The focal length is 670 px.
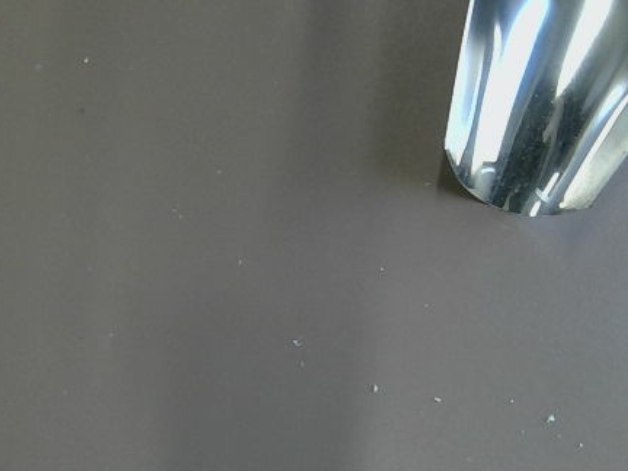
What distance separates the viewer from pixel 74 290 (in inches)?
13.21

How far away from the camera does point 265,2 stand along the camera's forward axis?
328 millimetres

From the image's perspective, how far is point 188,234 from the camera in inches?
12.96

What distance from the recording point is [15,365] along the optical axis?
1.110 ft

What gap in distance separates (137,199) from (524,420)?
0.212m

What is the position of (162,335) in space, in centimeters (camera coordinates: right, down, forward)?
(-7.3, 4.8, 32.9)

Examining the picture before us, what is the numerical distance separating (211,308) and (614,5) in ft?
0.741

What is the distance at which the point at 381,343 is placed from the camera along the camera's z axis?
314 mm

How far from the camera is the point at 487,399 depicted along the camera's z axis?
12.06 inches

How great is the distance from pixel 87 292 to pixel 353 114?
156mm

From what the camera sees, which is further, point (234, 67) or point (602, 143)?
point (234, 67)

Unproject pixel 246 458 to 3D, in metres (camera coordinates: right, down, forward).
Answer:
(-0.032, 0.107, 0.321)

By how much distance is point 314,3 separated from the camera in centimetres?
32.5

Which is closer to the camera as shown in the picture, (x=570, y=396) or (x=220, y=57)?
(x=570, y=396)

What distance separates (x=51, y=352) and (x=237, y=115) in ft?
0.483

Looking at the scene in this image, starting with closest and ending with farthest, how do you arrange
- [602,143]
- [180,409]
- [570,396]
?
[602,143] → [570,396] → [180,409]

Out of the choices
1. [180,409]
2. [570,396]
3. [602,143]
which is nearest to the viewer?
[602,143]

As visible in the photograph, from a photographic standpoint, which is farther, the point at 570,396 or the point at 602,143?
the point at 570,396

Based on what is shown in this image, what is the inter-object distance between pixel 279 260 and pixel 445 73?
11.8 cm

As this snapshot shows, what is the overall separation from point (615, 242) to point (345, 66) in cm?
15.0

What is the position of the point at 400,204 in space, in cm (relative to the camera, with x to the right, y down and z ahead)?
(4.1, -1.5, 31.6)

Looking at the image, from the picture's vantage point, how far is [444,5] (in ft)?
1.039

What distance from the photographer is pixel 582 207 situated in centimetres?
28.4
